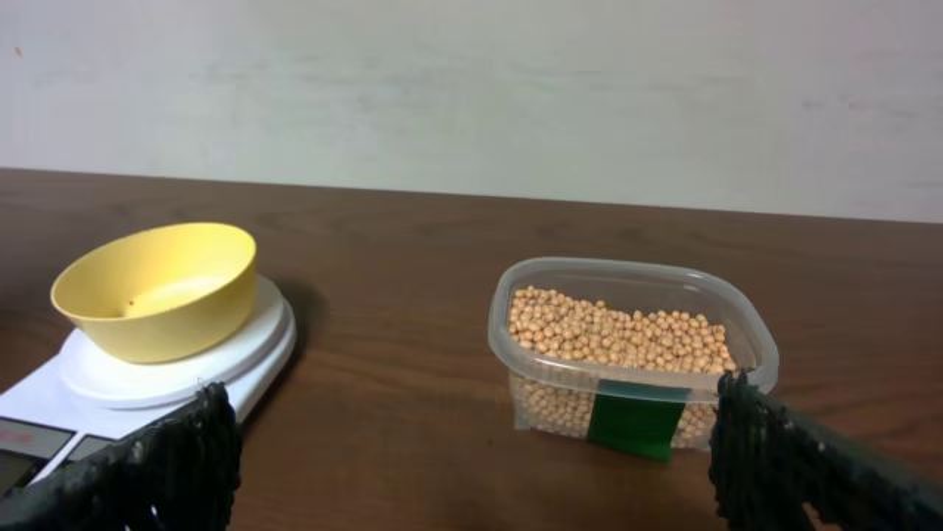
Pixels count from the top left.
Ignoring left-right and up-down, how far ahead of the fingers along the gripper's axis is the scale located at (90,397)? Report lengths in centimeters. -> 15.0 cm
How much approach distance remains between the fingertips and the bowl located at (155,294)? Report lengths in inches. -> 9.1 in
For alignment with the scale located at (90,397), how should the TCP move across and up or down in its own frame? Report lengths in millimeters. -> left 226 mm / down 119 mm
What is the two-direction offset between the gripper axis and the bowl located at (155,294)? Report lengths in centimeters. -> left 22.9 cm / down 9.3 cm
